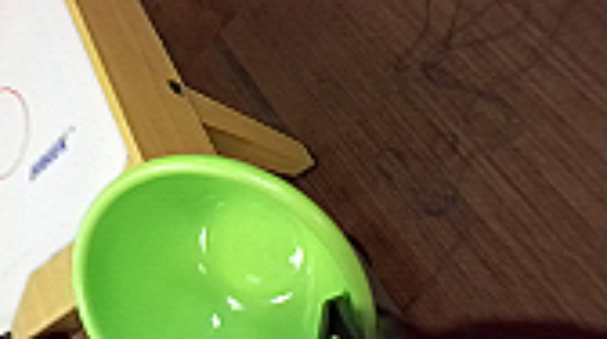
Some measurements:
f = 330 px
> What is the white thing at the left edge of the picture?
It is a white board with a wooden frame and some marks drawn on it.
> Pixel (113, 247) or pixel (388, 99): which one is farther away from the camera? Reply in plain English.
Looks like pixel (388, 99).
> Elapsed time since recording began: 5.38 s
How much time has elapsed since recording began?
5.38 s
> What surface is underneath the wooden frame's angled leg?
the dark brown floor
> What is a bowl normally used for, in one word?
holding
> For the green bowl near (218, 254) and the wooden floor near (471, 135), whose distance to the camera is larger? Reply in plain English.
The wooden floor is the farther one.
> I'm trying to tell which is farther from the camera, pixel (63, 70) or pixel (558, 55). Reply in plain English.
The farther one is pixel (558, 55).
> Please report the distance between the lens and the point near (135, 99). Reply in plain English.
Estimated at 33.3 centimeters.
